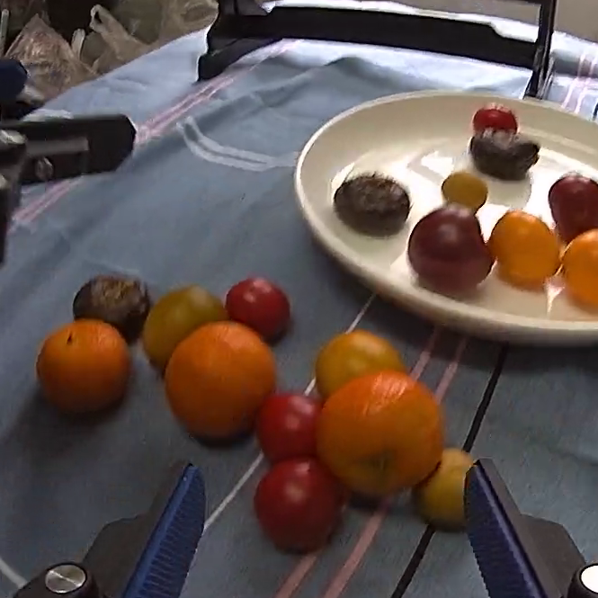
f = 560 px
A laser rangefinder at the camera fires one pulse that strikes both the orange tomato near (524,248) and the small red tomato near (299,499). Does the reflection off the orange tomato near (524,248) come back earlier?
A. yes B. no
B
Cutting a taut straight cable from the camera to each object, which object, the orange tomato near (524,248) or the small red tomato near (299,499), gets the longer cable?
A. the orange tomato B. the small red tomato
A
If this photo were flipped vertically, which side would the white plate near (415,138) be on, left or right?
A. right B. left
A
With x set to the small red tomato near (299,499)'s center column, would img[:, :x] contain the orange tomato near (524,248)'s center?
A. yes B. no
B
